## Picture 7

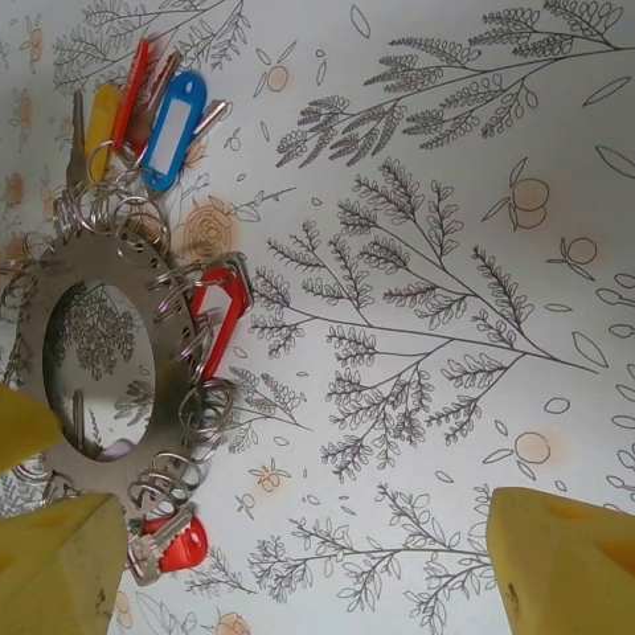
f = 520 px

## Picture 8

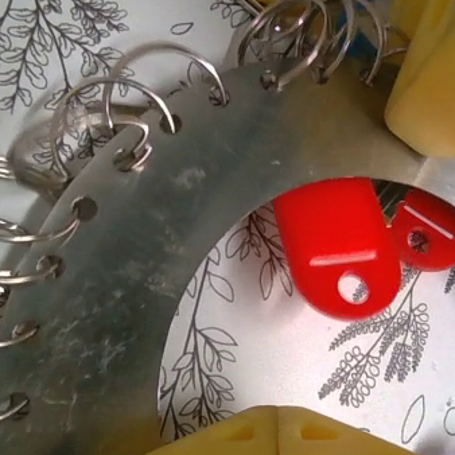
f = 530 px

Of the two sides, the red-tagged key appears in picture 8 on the right.
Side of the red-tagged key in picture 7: left.
